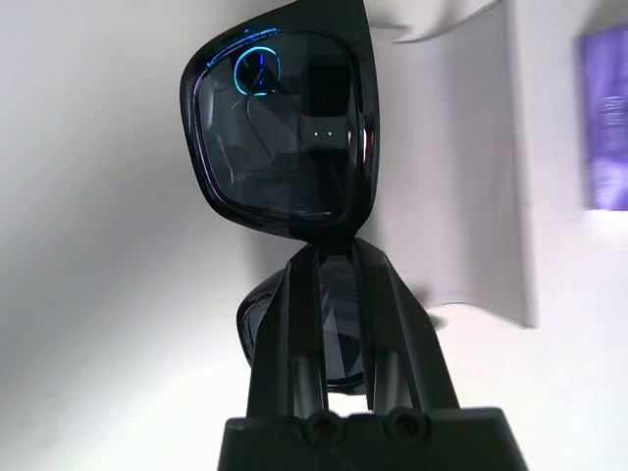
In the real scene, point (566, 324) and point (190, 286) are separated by 0.257 m, point to point.
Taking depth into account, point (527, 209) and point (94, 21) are 0.245 m apart.
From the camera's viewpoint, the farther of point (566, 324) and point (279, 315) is point (566, 324).
